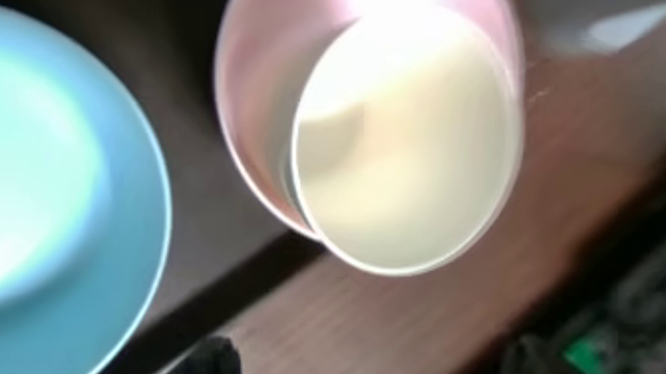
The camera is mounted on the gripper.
Query: how far the spot at pixel (653, 311) from the spot at pixel (50, 166)
(in mm)
Result: 299
Query: Distance of the spot at pixel (138, 54) relative to the spot at pixel (651, 305)? (in mm)
Result: 284
Query: From the camera's point of view, is the spot at pixel (138, 54) or the spot at pixel (651, 305) farther away?
Result: spot at pixel (651, 305)
Query: What distance separates the spot at pixel (313, 184) from the camera? (in mm)
Result: 243
Query: The spot at pixel (653, 311) is further than the spot at pixel (185, 201) by how much? (in mm)
Result: 99
